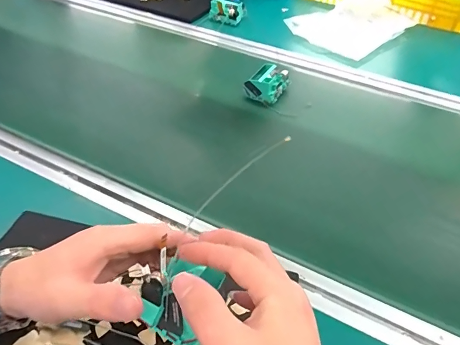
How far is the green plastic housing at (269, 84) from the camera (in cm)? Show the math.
Edges: (276, 65), (250, 99)
Physical span ~ 7.4 cm
Apparent span = sqrt((276 - 250)**2 + (99 - 65)**2) = 43 px
Focal length ~ 360 px
Distance from the camera = focal length * physical span / apparent span = 360 * 7.4 / 43 = 62.0 cm
